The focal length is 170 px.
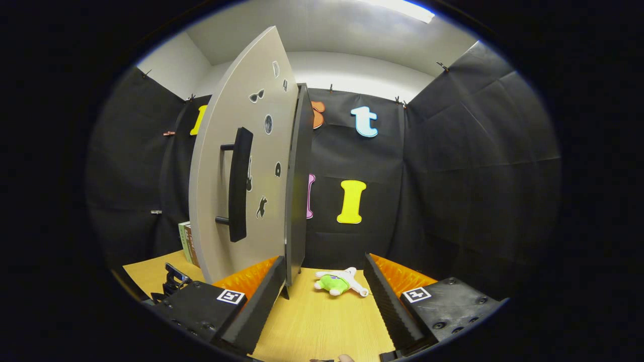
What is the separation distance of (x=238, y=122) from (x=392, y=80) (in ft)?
5.719

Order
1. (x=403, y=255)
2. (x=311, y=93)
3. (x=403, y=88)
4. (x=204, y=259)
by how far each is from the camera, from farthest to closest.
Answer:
(x=403, y=88), (x=311, y=93), (x=403, y=255), (x=204, y=259)

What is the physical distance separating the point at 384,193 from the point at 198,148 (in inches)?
41.61

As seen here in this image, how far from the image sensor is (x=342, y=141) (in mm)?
1020

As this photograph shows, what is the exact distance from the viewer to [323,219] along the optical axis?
1.015 metres

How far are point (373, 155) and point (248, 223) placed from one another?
3.131 feet

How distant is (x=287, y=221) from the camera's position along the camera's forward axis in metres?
0.491

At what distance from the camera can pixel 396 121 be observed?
3.429 ft

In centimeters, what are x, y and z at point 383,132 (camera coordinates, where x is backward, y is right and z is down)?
(-103.5, 43.4, -41.8)

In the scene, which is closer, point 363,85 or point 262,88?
point 262,88

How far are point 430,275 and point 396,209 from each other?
0.571 meters

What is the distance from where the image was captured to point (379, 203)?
1025mm

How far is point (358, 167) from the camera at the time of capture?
3.353ft

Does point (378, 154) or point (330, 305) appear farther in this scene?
point (378, 154)

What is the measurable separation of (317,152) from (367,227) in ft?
2.139

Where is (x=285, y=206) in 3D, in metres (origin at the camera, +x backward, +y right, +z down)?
(-0.486, -0.115, 0.079)

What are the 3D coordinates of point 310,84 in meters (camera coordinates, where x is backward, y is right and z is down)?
(-1.146, -0.101, -0.987)

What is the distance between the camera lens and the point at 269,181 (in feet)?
1.149

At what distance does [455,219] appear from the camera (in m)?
0.534

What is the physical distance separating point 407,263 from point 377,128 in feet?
3.452

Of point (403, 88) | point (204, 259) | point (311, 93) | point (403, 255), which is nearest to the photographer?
point (204, 259)

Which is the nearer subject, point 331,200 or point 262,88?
point 262,88

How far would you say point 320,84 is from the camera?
3.771 feet
